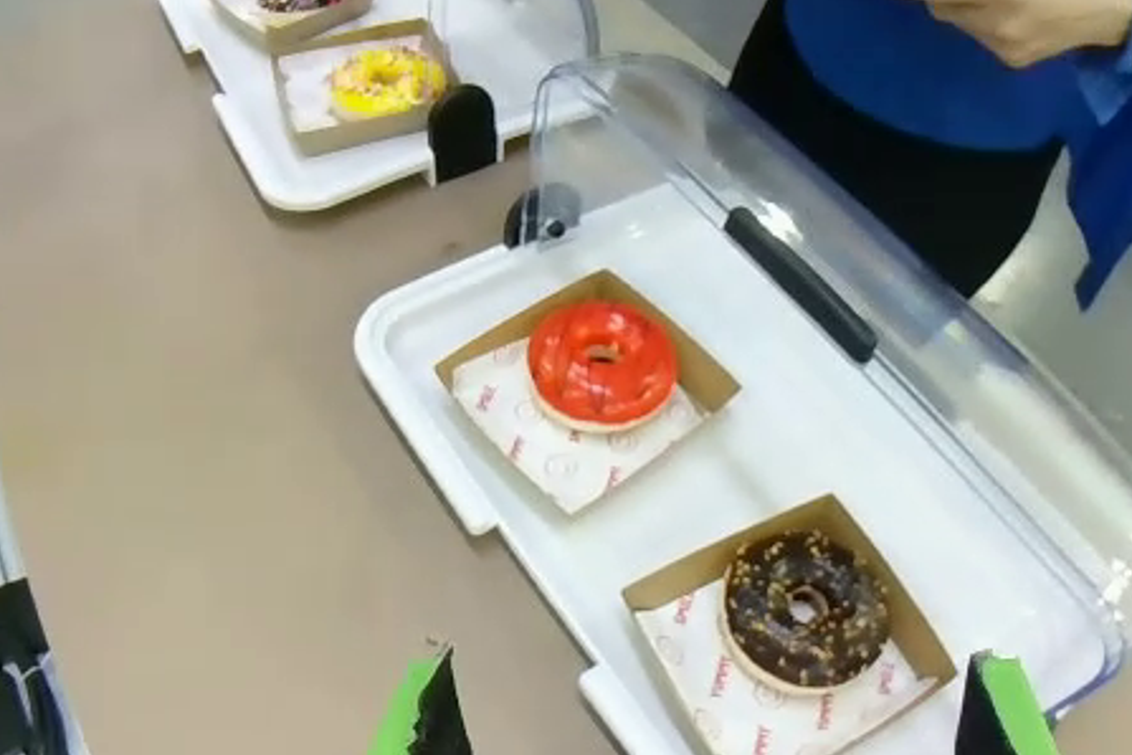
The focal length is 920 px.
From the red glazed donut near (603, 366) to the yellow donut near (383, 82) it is 347 mm.
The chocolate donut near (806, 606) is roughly 90 mm across.
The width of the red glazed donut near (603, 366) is 88 mm.
